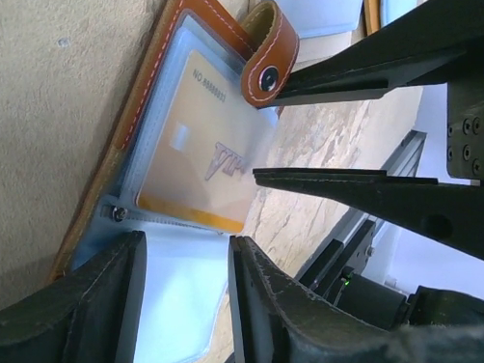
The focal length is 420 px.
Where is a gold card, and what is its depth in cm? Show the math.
Position in the image: (200, 187)
Edges: (187, 219), (237, 81)
Size in the image = √((237 - 187)² + (219 - 81)²) = 147 px
True size ≈ 5.8 cm
Distance from the camera = focal length · true size / size in the image = 420 · 5.8 / 147 = 16.6 cm
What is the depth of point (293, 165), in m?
0.258
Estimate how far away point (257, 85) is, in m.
0.150
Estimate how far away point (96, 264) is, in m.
0.107
